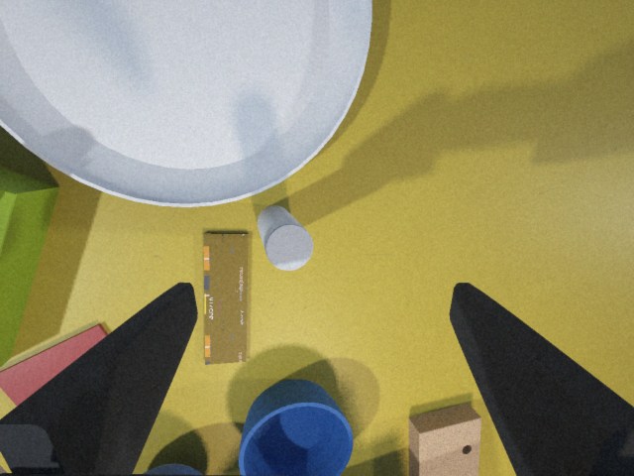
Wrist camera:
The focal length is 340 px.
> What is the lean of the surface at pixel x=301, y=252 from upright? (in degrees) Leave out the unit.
90
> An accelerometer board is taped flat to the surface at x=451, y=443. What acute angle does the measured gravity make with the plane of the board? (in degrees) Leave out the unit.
90
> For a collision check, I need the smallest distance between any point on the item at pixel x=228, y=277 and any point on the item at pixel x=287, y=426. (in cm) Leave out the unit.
2.9
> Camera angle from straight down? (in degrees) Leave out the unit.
18
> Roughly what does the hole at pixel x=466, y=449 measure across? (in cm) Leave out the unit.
0.9
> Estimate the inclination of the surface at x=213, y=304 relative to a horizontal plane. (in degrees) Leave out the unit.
0
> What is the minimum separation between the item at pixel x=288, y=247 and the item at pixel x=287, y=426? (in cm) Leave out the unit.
10.7
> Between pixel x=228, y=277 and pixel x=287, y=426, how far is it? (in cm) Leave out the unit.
13.4
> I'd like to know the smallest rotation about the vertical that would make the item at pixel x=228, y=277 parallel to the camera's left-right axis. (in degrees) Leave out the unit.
87
